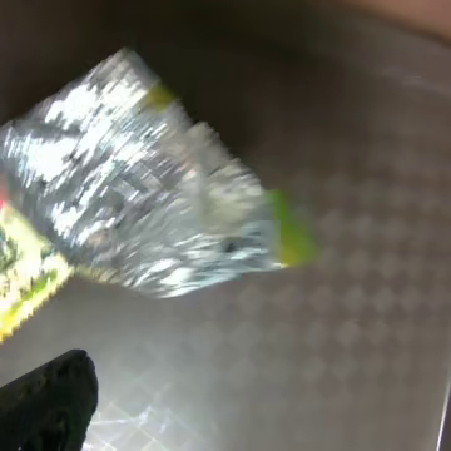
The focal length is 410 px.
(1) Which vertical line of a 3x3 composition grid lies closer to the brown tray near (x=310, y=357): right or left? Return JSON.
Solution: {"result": "right"}
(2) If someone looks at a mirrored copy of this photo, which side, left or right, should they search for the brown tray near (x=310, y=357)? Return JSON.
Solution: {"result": "left"}
